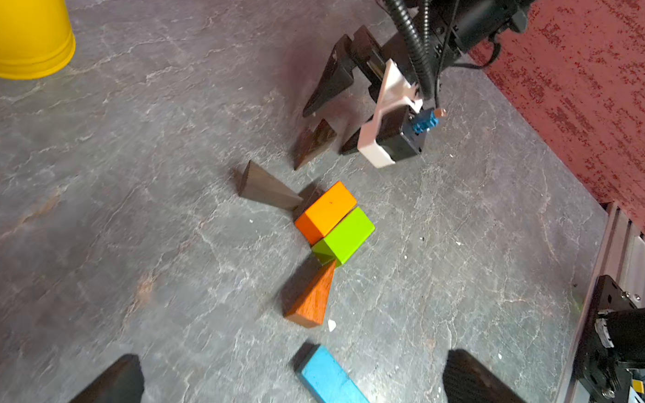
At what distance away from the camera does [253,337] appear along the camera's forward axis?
265mm

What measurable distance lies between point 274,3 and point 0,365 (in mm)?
489

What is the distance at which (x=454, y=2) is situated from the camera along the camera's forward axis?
26.8 centimetres

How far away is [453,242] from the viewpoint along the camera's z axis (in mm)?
425

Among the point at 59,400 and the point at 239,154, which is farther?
the point at 239,154

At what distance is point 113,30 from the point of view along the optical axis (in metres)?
0.316

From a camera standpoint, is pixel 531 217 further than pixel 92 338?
Yes

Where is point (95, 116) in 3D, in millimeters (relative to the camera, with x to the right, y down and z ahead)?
(-215, -76, 273)

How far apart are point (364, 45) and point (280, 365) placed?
28.2 centimetres

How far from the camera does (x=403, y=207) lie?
409mm

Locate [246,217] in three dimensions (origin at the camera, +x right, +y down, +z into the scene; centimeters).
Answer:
(-7.7, 1.4, 30.5)

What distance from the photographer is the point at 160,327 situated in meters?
0.235

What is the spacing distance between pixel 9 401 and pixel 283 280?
203 mm

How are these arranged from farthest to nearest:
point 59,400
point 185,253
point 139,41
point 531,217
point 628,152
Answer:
point 628,152, point 531,217, point 139,41, point 185,253, point 59,400

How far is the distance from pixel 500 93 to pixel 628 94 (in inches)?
7.54

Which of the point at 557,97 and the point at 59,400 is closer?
the point at 59,400

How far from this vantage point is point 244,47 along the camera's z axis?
0.395m

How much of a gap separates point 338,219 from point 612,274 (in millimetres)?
531

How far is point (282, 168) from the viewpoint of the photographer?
1.141 feet

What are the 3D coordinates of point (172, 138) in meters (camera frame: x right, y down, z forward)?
(-0.153, -0.060, 0.300)

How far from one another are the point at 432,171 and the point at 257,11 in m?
0.332

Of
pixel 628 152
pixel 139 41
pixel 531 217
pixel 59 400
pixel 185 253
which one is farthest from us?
pixel 628 152

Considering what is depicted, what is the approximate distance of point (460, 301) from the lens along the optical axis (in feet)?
1.279
